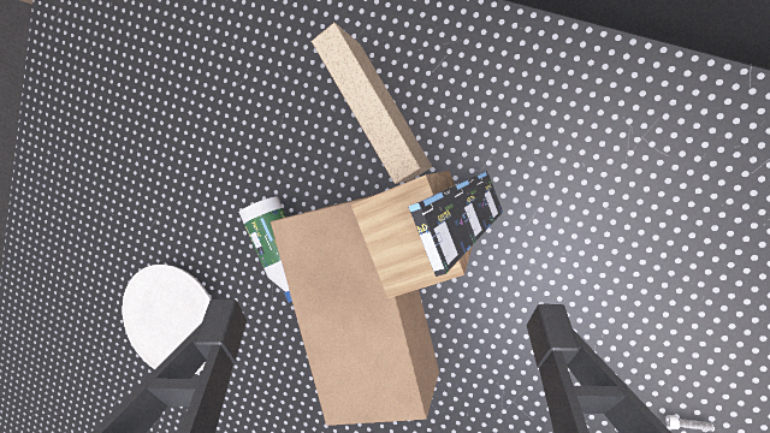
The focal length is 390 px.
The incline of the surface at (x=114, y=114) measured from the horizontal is 0°.
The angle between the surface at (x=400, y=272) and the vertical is 90°.
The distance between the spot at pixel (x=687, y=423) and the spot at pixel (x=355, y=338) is 34.0 cm.
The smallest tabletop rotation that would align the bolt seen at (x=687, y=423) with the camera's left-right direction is 2°.
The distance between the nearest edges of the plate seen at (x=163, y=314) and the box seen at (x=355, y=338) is 16.6 cm.
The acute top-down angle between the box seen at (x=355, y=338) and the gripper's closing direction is 74°.
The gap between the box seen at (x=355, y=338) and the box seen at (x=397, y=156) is 2.3 cm.
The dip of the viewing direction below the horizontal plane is 72°.
